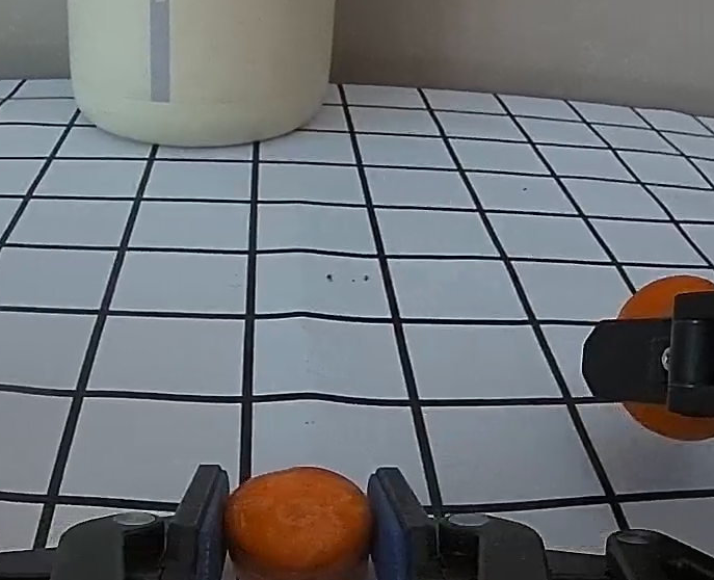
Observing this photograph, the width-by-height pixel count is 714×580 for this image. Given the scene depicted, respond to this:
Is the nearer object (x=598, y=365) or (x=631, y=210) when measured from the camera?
(x=598, y=365)

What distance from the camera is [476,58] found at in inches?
18.76

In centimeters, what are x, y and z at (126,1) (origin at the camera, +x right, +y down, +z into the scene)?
(-9.8, -12.5, 31.0)

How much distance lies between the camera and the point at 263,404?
0.693 feet

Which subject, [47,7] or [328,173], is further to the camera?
[47,7]

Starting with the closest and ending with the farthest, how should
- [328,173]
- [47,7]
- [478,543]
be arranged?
[478,543] < [328,173] < [47,7]

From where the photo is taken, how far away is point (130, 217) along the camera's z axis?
292 millimetres

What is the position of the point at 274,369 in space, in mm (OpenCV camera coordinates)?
(-24, 23, 225)

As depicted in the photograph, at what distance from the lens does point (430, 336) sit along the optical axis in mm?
247

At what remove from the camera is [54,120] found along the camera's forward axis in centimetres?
37.0

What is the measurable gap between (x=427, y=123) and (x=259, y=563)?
12.45 inches

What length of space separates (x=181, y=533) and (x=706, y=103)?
51.0 centimetres

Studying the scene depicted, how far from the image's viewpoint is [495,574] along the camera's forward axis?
8.7 centimetres

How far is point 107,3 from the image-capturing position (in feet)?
1.030

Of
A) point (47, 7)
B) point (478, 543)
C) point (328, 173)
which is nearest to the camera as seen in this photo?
point (478, 543)

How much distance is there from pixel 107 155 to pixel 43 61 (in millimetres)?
161

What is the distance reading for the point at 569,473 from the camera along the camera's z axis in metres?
0.198

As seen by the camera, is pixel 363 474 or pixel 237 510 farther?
pixel 363 474

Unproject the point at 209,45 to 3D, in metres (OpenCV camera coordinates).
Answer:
(-0.063, -0.106, 0.321)

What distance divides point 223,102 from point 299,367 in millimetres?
160

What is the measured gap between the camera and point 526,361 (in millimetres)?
240

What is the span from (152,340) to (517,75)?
0.341 metres

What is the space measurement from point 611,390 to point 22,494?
14.1cm
